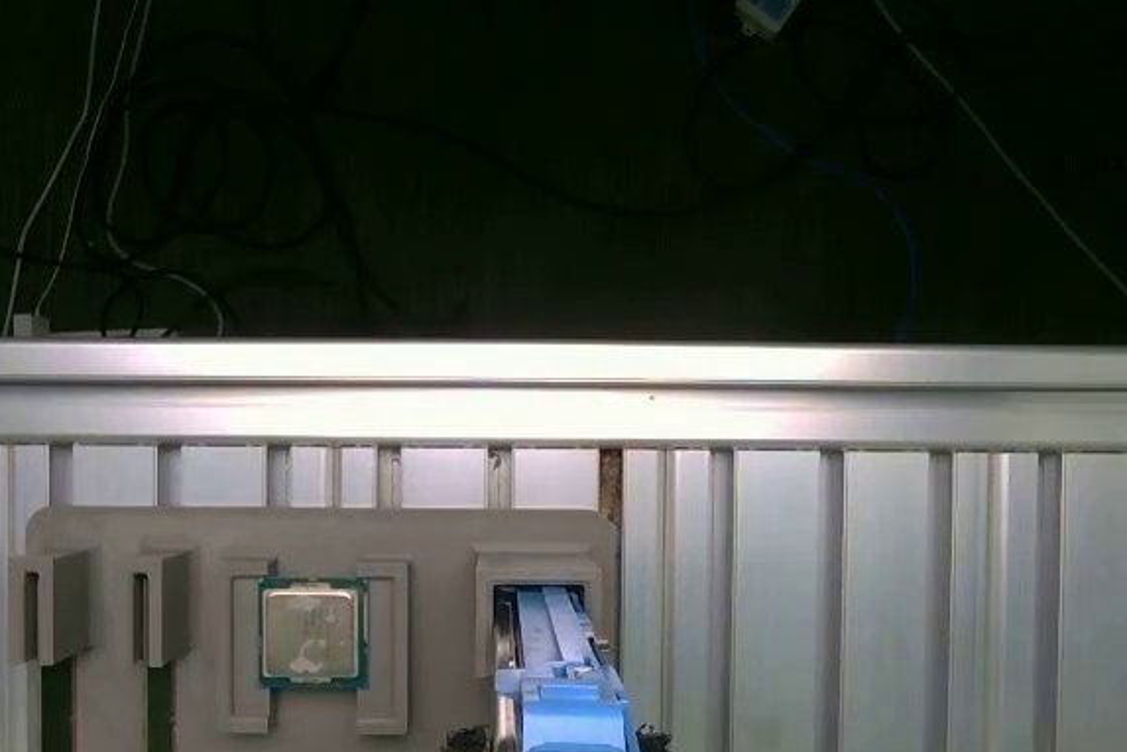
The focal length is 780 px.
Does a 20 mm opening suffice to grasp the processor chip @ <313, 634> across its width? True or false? False
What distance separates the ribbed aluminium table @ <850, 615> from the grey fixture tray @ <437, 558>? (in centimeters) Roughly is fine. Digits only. 15
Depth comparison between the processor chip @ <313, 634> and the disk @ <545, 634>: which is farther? processor chip
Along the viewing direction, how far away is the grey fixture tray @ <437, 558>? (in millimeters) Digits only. 271
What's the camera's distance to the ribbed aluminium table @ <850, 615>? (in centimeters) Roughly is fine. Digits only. 28
